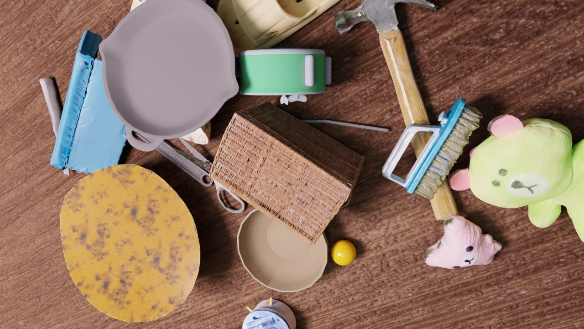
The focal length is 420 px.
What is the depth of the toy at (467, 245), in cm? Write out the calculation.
Edges: (427, 249), (501, 248)
Actual size: about 10.6 cm
Apparent size = sqrt((501 - 427)^2 + (249 - 248)^2) = 74 px
Depth = focal length * actual size / apparent size = 420 * 10.6 / 74 = 60.2 cm
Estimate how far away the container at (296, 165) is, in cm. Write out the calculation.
Edges: (225, 129), (347, 202)
Actual size: about 20.8 cm
Apparent size = sqrt((347 - 225)^2 + (202 - 129)^2) = 142 px
Depth = focal length * actual size / apparent size = 420 * 20.8 / 142 = 61.5 cm
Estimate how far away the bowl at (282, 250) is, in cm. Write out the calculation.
Edges: (236, 239), (323, 271)
Actual size: about 15.3 cm
Apparent size = sqrt((323 - 236)^2 + (271 - 239)^2) = 93 px
Depth = focal length * actual size / apparent size = 420 * 15.3 / 93 = 69.1 cm
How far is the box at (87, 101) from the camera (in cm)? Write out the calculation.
Edges: (99, 35), (65, 173)
Actual size: about 24.5 cm
Apparent size = sqrt((99 - 65)^2 + (173 - 35)^2) = 142 px
Depth = focal length * actual size / apparent size = 420 * 24.5 / 142 = 72.5 cm
